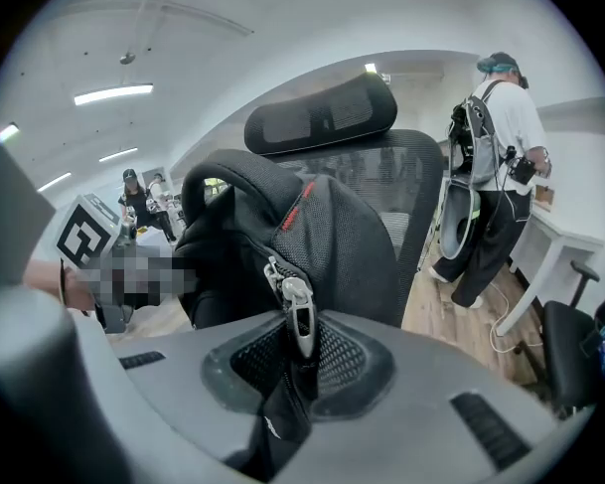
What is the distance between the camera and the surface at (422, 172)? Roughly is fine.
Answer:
about 0.23 m
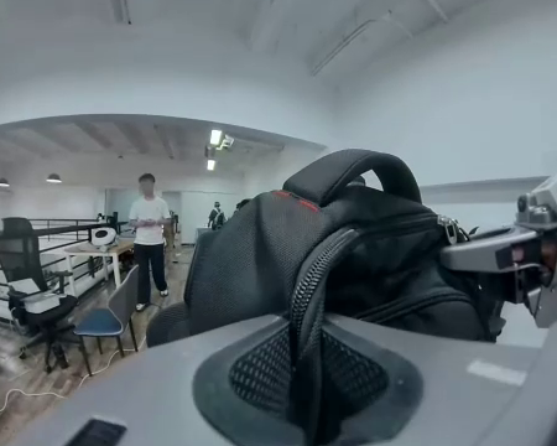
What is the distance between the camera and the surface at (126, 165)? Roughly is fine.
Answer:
about 5.11 m
